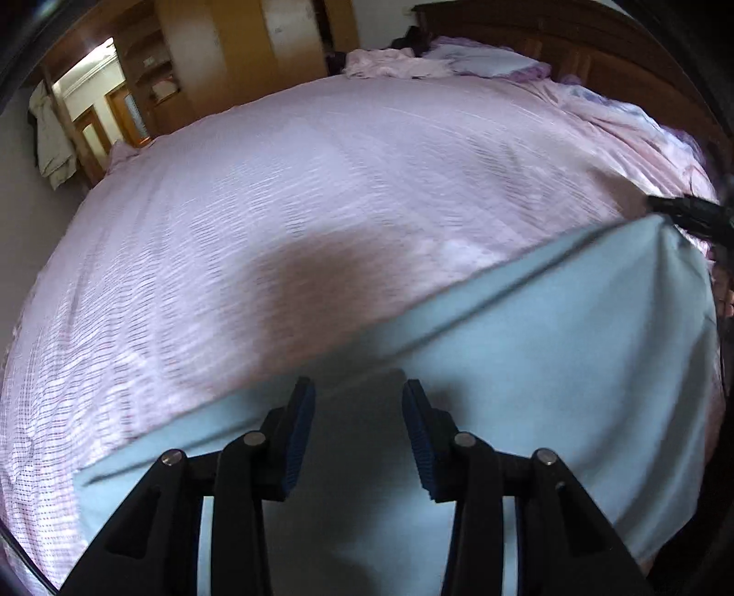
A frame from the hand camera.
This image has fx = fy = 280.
Input: How far into the scene is the point at (468, 242), counting from the camera in m?
Output: That's 0.167 metres.
Input: Estimate the distance between the camera and the point at (205, 113). Answer in m.
Output: Estimated at 1.570 metres.
Input: For the point at (457, 259) and the point at (260, 84), whose distance to the camera is larger?
Output: The point at (260, 84) is further.
Input: At what distance from the camera does the point at (571, 210) appear in m?
Output: Its depth is about 0.178 metres.
